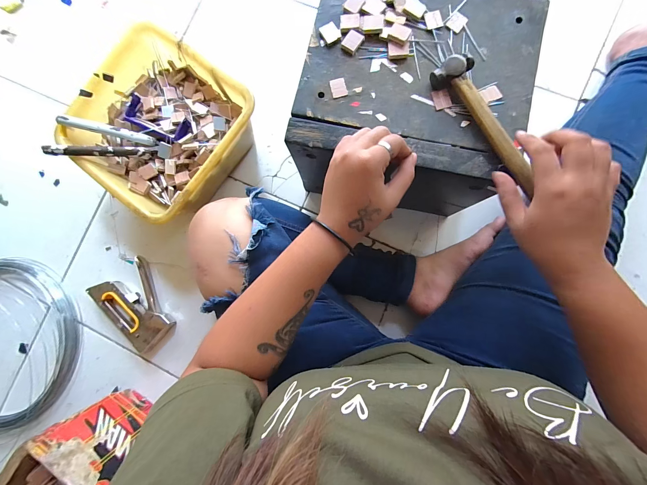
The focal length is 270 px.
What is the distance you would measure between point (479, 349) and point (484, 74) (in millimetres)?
343

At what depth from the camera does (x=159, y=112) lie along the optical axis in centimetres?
48.9

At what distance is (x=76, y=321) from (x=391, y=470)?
681 mm

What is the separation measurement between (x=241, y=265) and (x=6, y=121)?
740mm

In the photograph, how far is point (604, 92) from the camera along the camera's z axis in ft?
1.534

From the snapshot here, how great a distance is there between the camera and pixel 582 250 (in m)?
0.242

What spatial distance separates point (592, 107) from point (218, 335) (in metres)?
0.671

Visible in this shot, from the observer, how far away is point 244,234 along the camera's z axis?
0.377m

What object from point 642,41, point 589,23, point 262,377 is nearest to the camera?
point 262,377

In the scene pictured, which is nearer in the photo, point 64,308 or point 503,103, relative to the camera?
point 503,103

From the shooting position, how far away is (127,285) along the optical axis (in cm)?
55.5

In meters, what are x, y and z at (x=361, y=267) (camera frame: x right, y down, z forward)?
(0.063, 0.041, 0.445)

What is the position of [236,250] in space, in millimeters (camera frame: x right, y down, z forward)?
(-116, 11, 361)

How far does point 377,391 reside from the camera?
19.5 cm

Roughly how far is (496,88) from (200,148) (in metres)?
0.444

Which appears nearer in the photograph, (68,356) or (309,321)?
(309,321)

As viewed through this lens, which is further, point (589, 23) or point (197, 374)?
point (589, 23)

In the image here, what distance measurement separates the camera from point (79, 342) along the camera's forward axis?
55.4 cm

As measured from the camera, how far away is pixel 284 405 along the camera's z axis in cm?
20.3

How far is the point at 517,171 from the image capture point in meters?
0.298

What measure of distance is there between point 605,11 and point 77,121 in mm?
1013

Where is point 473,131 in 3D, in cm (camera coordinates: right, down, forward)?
(17.8, -13.2, 32.2)

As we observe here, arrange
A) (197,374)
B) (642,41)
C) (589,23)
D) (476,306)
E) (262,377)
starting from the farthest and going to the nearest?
(589,23), (642,41), (476,306), (262,377), (197,374)
